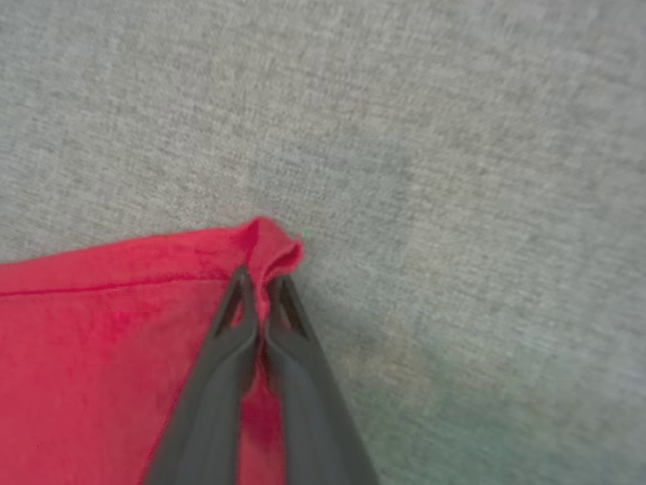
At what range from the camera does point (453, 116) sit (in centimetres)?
9.0

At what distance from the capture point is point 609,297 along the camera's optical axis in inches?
3.78

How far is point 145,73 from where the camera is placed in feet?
0.29

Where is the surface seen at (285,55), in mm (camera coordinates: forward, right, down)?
(88, -8, -42)

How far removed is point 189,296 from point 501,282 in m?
0.07

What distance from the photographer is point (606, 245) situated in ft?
0.31

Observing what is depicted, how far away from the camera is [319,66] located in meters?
0.09

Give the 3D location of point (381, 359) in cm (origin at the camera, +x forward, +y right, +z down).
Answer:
(10.0, 1.4, 2.8)

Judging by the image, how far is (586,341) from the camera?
0.10 meters

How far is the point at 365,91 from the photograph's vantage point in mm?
90

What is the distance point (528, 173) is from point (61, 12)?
0.12 meters

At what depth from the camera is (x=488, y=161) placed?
0.09 meters

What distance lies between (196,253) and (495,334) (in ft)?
0.23

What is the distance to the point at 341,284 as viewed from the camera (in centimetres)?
9.7

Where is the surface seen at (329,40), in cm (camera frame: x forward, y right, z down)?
(8.8, 0.1, -4.4)

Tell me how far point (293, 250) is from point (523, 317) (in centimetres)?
5.3

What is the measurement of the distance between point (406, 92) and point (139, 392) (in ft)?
0.32

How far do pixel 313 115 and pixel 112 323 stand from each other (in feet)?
0.24
